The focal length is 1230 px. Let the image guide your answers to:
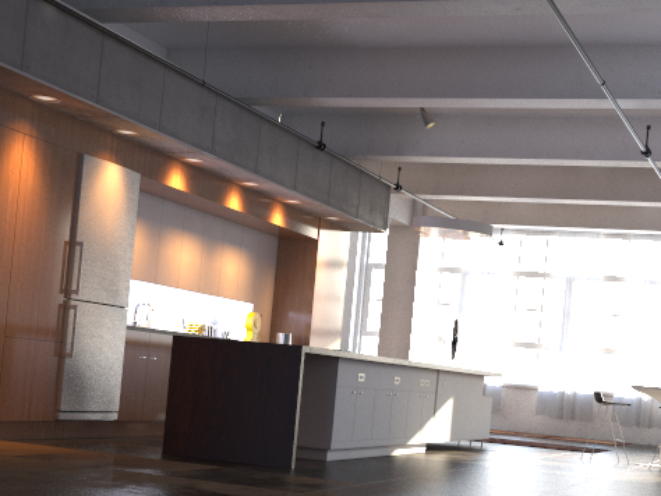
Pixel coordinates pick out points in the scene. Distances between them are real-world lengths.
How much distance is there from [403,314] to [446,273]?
312cm

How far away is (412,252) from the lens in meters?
20.8

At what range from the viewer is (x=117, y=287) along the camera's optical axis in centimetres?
1114

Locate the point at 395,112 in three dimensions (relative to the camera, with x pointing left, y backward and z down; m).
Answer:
(-0.78, -15.02, -1.62)

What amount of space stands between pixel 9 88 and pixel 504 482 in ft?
16.3

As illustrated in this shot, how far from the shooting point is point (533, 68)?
1160cm

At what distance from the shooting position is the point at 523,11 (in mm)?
8989

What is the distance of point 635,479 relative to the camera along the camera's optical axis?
11705 mm

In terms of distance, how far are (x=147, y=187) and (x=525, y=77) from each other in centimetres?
381

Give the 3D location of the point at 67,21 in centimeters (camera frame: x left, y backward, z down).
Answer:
(199, -954, -170)

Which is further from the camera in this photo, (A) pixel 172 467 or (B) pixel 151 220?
(B) pixel 151 220

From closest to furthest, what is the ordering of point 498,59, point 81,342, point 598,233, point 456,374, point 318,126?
point 81,342 < point 498,59 < point 456,374 < point 318,126 < point 598,233

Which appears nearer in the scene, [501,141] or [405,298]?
[501,141]

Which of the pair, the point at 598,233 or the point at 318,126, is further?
the point at 598,233

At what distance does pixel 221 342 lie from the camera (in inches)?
387

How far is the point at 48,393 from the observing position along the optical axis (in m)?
10.3

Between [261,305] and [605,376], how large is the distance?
30.1 feet

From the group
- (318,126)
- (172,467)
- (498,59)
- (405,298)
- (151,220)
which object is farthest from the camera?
(405,298)

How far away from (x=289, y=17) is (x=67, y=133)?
7.14ft

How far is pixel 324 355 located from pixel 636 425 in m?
12.5

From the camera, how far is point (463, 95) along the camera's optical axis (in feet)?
38.7

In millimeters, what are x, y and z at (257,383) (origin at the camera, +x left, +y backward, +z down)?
(575, -9666, 1070)

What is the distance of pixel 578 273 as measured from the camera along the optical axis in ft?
74.3
